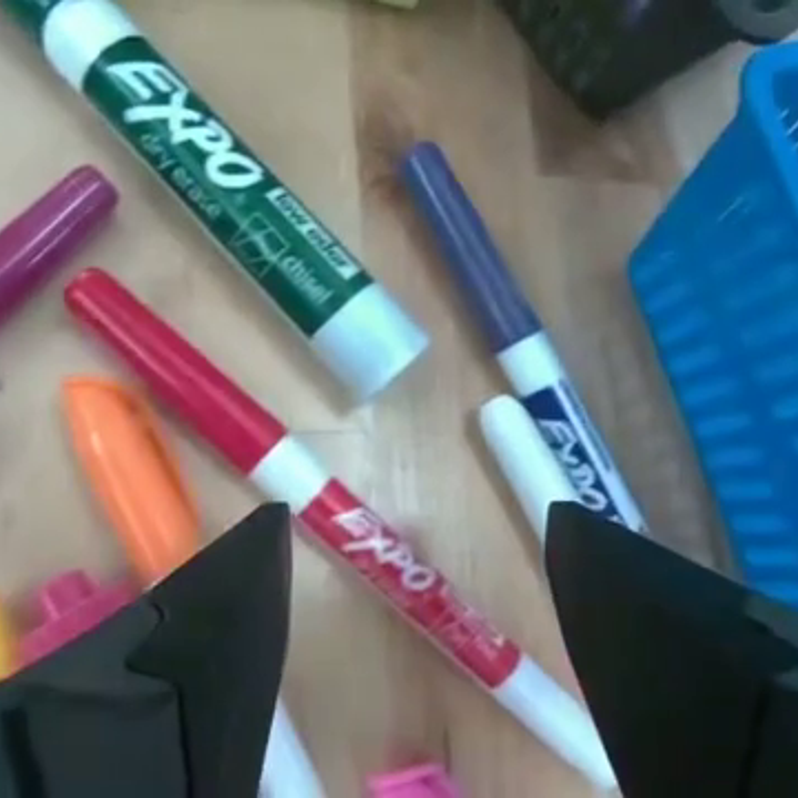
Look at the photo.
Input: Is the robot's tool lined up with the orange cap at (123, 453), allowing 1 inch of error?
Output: No
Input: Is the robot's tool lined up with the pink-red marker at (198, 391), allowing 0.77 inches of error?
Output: No
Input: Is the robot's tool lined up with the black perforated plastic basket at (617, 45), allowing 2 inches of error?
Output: No
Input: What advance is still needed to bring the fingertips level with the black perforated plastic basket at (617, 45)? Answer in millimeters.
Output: Roughly 67 millimeters.
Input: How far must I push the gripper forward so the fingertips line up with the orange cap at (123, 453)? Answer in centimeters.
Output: It's 1.6 centimeters.
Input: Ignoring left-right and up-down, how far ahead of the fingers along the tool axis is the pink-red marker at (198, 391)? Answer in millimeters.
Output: 25 millimeters from the fingertips.
